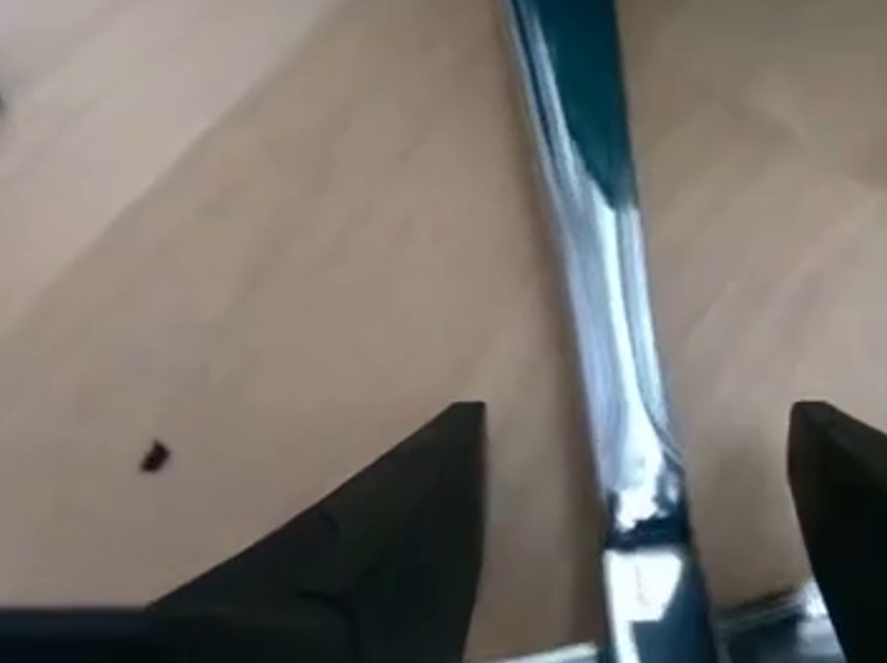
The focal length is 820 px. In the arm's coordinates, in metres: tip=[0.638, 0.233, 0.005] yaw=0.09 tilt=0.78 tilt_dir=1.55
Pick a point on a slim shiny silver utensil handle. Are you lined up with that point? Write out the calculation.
Slim shiny silver utensil handle: pixel (594, 217)
Going straight down, the gripper lands at: (638, 434)
Offset right in the image ≈ -0.008 m
Offset up in the image ≈ 0.025 m
Image right, in the arm's axes = (cos(yaw), sin(yaw)) = (cos(0.09), sin(0.09)) = (0.996, 0.090)
Image up, in the arm's axes = (-sin(yaw), cos(yaw)) = (-0.090, 0.996)
Move = offset right × image right + offset up × image up = -0.008 × (0.996, 0.090) + 0.025 × (-0.090, 0.996) = (-0.010, 0.024) m
New position = tip + move = (0.638, 0.233) + (-0.010, 0.024) = (0.628, 0.257) m
Length of the move = √((-0.010)² + 0.024²) = 0.026 m
Lined up (within 0.02 m)? 0.026 ≥ 0.02, so no
